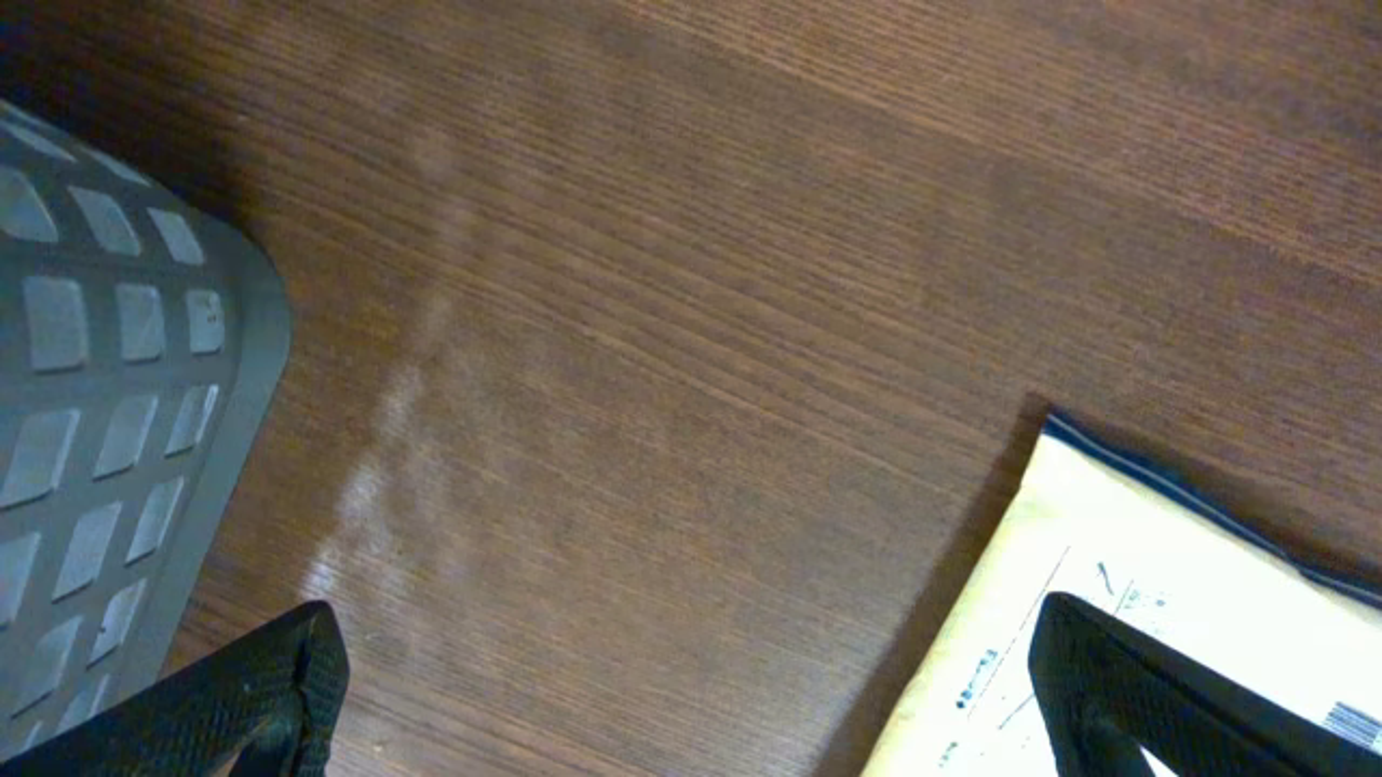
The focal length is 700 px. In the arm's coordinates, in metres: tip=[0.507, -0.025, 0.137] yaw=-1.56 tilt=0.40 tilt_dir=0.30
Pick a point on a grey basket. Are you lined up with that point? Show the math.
Grey basket: pixel (141, 290)
Where the gripper would land: (739, 458)
Error right in the image ~ -0.147 m
Error up in the image ~ 0.052 m
Image right, in the arm's axes = (cos(yaw), sin(yaw)) = (cos(-1.56), sin(-1.56)) = (0.011, -1.000)
Image up, in the arm's axes = (-sin(yaw), cos(yaw)) = (1.000, 0.011)
Move = error right * image right + error up * image up = -0.147 * (0.011, -1.000) + 0.052 * (1.000, 0.011) = (0.050, 0.148) m
New position = tip + move = (0.507, -0.025) + (0.050, 0.148) = (0.557, 0.123) m
Distance to move = sqrt(0.050**2 + 0.148**2) = 0.156 m
Lined up (within 0.02 m)? 0.156 >= 0.02, so no
